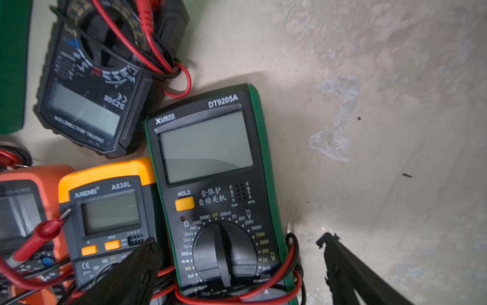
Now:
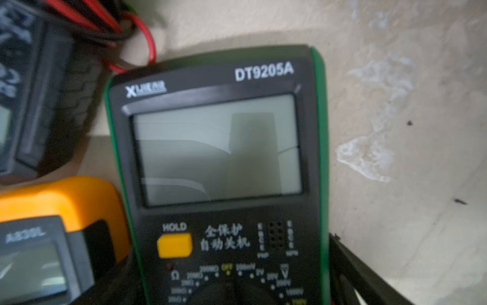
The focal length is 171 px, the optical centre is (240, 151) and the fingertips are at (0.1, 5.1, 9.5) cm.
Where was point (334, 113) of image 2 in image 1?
[304, 114]
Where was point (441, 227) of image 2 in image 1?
[395, 196]
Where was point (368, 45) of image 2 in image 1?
[324, 69]
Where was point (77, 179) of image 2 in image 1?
[144, 158]
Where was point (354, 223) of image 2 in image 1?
[327, 192]
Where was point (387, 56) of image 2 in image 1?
[337, 75]
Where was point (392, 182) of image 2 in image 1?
[351, 161]
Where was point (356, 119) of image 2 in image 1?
[320, 117]
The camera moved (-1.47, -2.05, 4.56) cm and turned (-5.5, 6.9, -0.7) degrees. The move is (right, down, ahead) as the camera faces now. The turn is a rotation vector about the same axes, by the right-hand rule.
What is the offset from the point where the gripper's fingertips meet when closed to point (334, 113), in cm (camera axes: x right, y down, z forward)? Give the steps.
Match in image 1: (304, 114)
Lens distortion: small
With the camera's turn undone = (304, 114) rotated by (5.5, -6.9, 0.7) degrees = (283, 99)
Disparity in x = 283 - 334 = -51 px
Pixels from centre = 283 - 240 = 43 px
Depth = (focal length * move right - pixels from centre * move ahead) / disparity = (171 * (-1.47) - 43 * 4.56) / (-51) = (-251.37 - 196.08) / (-51) = -447.45 / (-51) = 8.8 cm
Right of the camera = (x - centre x) * depth / focal length = (334 - 240) * 8.8 / 171 = 4.8 cm
Down from the camera = (y - centre y) * depth / focal length = (113 - 151) * 8.8 / 171 = -2.0 cm
Offset = (right, down, depth) - fingertips = (4.8, -2.0, 8.8) - (0.1, 5.1, 9.5) = (4.7, -7.1, -0.7) cm
Between the fingers? no
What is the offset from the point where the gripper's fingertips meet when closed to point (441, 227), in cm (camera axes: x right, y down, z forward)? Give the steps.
Match in image 1: (395, 196)
Lens distortion: small
With the camera's turn undone = (395, 196) rotated by (5.5, -6.9, 0.7) degrees = (358, 177)
Disparity in x = 358 - 441 = -83 px
Pixels from centre = 358 - 240 = 118 px
Depth = (focal length * move right - pixels from centre * move ahead) / disparity = (171 * (-1.47) - 118 * 4.56) / (-83) = (-251.37 - 538.08) / (-83) = -789.45 / (-83) = 9.5 cm
Right of the camera: about 11.2 cm
Down from the camera: about 4.0 cm
Offset = (right, down, depth) - fingertips = (11.2, 4.0, 9.5) - (0.1, 5.1, 9.5) = (11.1, -1.1, 0.0) cm
Between the fingers? no
